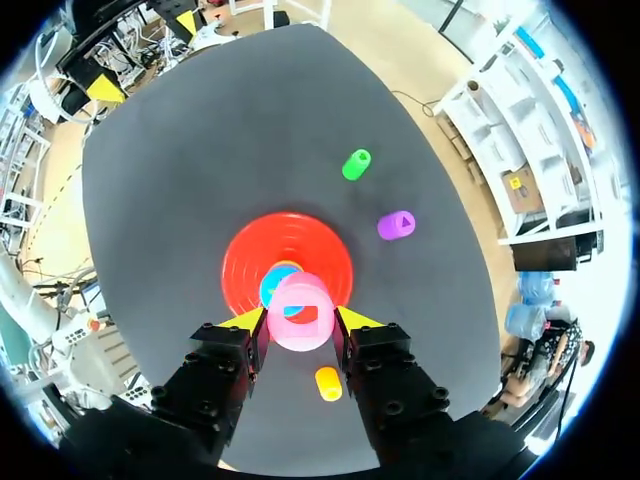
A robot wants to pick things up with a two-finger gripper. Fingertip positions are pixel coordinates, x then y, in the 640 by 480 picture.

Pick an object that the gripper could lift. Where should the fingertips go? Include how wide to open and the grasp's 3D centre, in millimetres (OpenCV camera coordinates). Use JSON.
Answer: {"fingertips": [[387, 207], [398, 245]], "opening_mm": 56, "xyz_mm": [118, -10, 275]}

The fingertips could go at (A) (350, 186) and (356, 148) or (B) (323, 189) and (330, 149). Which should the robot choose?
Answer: A

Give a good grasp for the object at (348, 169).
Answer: [[341, 158], [368, 177]]

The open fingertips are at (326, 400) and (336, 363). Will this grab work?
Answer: Yes

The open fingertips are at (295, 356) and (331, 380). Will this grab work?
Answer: No

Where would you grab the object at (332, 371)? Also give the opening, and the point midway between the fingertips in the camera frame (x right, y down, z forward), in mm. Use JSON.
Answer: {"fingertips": [[311, 387], [345, 376]], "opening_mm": 50, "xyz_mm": [28, 204, 238]}

